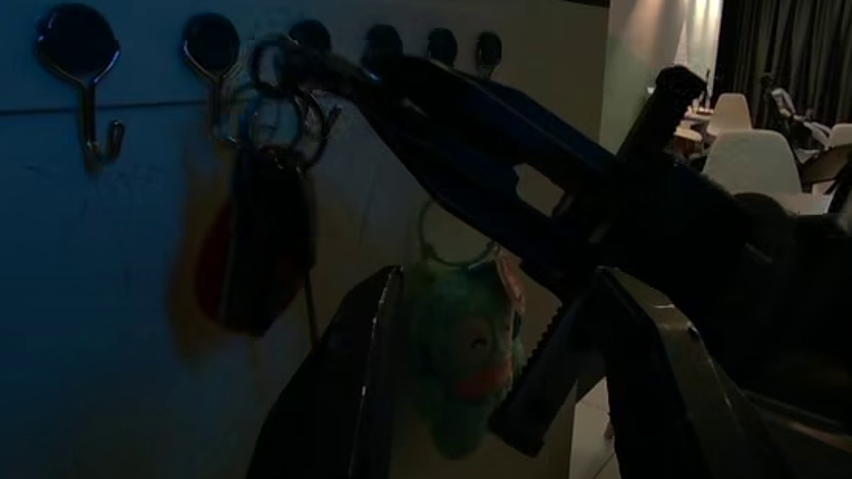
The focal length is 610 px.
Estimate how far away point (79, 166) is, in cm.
18.1
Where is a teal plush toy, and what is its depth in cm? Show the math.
Location: (463, 306)
Endpoints: (459, 458), (464, 263)
Apparent size = sqrt((464 - 459)^2 + (458 - 263)^2) = 195 px
True size: about 10.3 cm
Distance = focal length * true size / apparent size = 610 * 10.3 / 195 = 32.2 cm
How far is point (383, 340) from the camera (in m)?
0.09
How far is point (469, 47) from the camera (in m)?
0.34
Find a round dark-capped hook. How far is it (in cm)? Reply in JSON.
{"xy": [76, 44], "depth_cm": 17.4}
